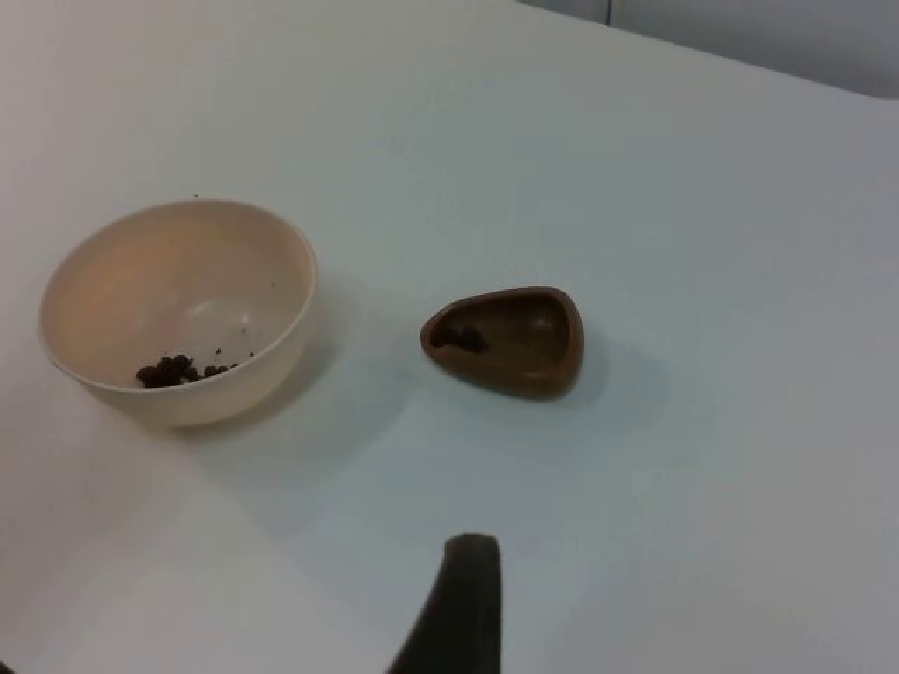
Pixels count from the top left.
object width the bowl (centimeters): 14.3
the cup observed depth (centimeters): 50.7
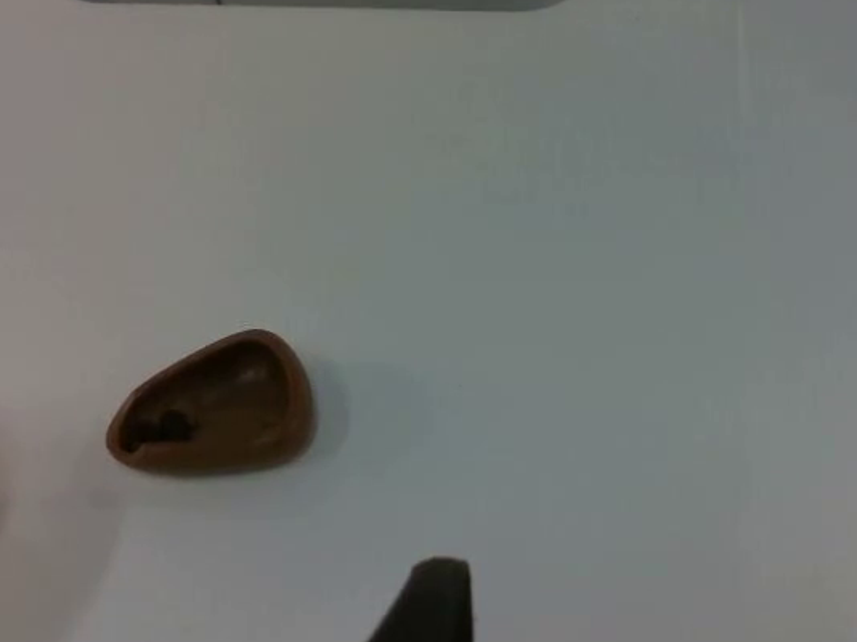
the cup observed depth (centimeters): 47.8
